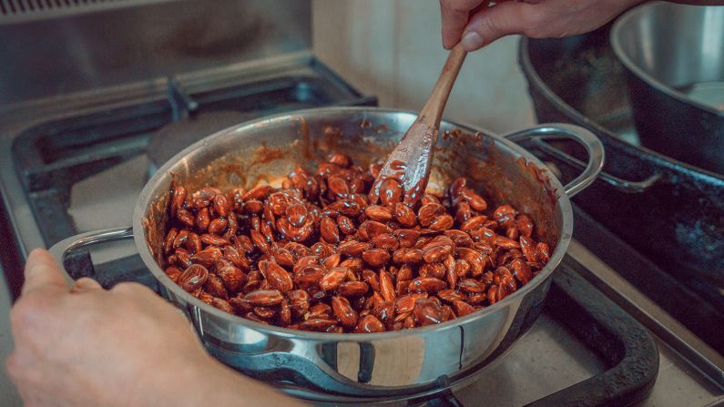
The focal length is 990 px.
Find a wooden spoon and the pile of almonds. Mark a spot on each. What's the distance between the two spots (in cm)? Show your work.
Wooden spoon: at (421, 137), depth ≈ 68.4 cm
Pile of almonds: at (347, 252), depth ≈ 63.1 cm
Offset across the image ≈ 9.2 cm
Depth offset = 68.4 - 63.1 = 5.3 cm
Straight-line distance = √(offset across the image² + depth offset²) = √(9.2² + 5.3²) = 10.6 cm
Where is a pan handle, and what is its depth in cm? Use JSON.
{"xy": [576, 137], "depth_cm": 66.6}
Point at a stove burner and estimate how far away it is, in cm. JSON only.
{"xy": [188, 134], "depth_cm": 80.3}
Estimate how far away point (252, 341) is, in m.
0.53
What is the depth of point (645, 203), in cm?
69.7
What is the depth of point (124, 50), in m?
0.90
